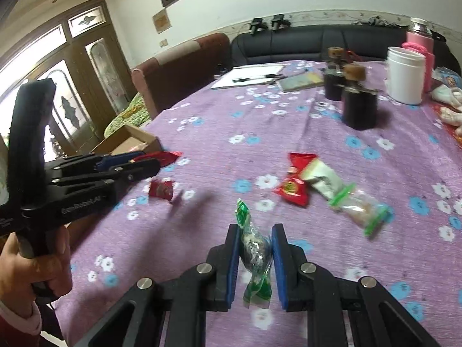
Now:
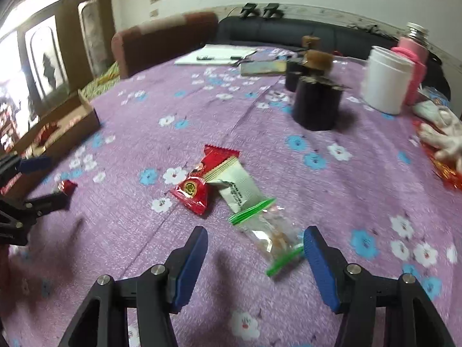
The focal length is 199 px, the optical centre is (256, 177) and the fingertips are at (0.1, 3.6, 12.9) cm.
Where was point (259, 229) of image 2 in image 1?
[353, 204]
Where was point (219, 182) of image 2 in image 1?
[313, 178]
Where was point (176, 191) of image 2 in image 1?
[279, 192]
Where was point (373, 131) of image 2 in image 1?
[406, 122]
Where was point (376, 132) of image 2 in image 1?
[408, 123]
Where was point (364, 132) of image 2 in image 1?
[399, 125]
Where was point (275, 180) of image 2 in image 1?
[347, 172]
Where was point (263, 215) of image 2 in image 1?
[351, 195]
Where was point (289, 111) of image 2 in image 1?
[338, 117]
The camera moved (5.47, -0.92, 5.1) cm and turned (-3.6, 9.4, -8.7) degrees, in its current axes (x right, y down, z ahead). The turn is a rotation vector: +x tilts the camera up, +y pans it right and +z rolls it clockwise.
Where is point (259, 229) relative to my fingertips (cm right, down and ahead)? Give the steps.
In image 1: (353, 204)
Lens distortion: too large to triangulate
Depth ≈ 13.0 cm
Right of the camera = (x - centre x) · depth / focal length = (259 - 256) · 13.0 / 199 = 0.2 cm
Down from the camera = (y - centre y) · depth / focal length = (229 - 177) · 13.0 / 199 = 3.4 cm
From the fingertips = (right, down, depth) - fingertips = (0.2, 3.4, 13.0) - (0.1, 3.6, 12.9) = (0.1, -0.2, 0.1) cm
Between the fingers? yes
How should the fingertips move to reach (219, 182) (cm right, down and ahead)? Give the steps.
In image 1: (313, 178)
Lens distortion: small
Without the rotation = (313, 178) rotated by (3.6, -9.4, 8.7) degrees = (279, 172)
Shift in x = 279 - 219 = 60 px
Pixels from centre = 279 - 256 = 23 px
Depth = (focal length · move right - pixels from centre · move ahead) / shift = (199 · 5.47 - 23 · 5.1) / 60 = (1088.53 - 117.3) / 60 = 971.23 / 60 = 16.2 cm
Right of the camera = (x - centre x) · depth / focal length = (219 - 256) · 16.2 / 199 = -3.0 cm
Down from the camera = (y - centre y) · depth / focal length = (182 - 177) · 16.2 / 199 = 0.4 cm
From the fingertips = (right, down, depth) - fingertips = (-3.0, 0.4, 16.2) - (0.1, 3.6, 12.9) = (-3.1, -3.2, 3.3) cm
Between the fingers? no
